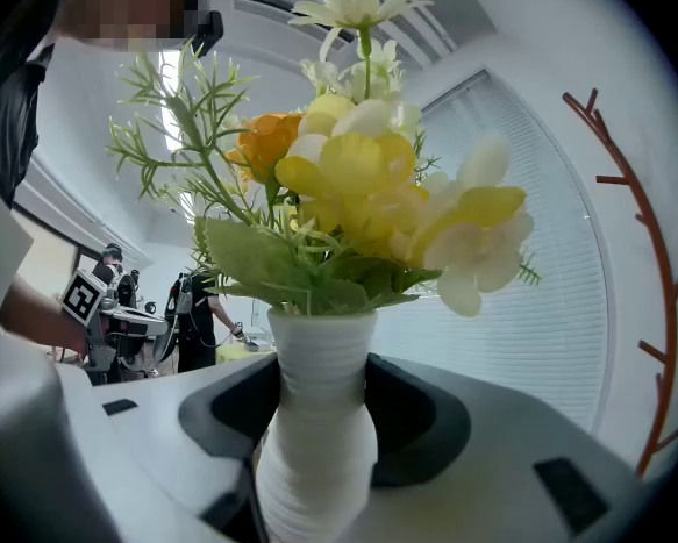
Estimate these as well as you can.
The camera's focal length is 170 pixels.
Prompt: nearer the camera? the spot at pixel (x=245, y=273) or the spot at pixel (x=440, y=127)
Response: spot at pixel (x=245, y=273)

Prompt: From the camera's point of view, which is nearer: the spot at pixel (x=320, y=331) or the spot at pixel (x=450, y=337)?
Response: spot at pixel (x=320, y=331)

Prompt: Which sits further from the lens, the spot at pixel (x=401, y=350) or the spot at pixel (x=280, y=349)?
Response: spot at pixel (x=401, y=350)

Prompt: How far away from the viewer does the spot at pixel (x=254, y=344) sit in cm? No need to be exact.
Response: 149

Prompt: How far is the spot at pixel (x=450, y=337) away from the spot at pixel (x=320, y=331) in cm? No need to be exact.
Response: 70

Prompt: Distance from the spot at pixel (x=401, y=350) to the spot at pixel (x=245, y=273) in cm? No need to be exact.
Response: 84

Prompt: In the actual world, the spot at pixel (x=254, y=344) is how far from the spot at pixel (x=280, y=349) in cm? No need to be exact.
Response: 173

